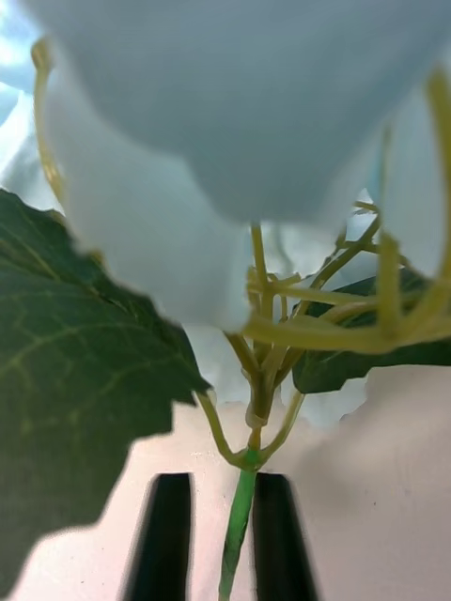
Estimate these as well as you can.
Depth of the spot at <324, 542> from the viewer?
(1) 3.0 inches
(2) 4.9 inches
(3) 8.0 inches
2
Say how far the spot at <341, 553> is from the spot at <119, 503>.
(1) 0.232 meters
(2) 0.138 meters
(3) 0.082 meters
3
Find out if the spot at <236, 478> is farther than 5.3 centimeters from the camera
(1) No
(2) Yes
2
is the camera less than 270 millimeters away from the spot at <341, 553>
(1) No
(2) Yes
2
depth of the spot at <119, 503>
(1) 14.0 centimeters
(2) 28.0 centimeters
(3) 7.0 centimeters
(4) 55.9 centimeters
1
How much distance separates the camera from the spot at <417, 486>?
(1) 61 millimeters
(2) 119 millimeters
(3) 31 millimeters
2
